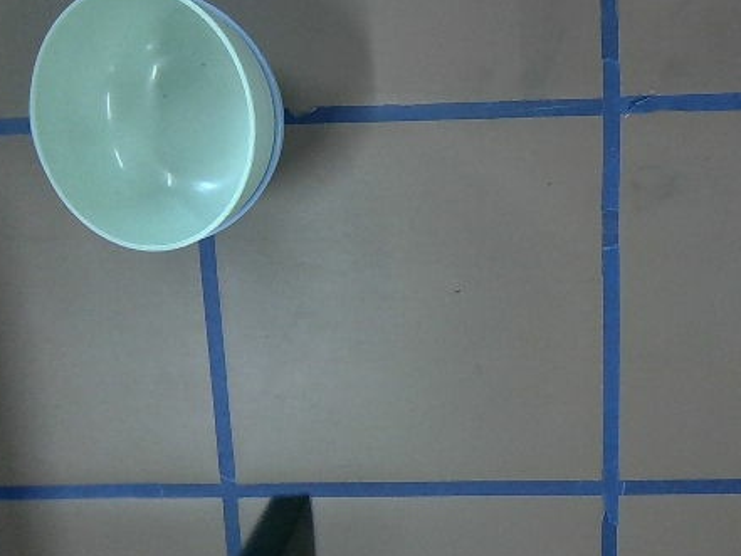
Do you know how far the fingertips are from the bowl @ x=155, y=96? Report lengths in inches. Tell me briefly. roughly 15.3 in
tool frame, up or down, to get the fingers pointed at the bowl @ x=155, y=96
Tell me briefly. It's up in the gripper's frame.
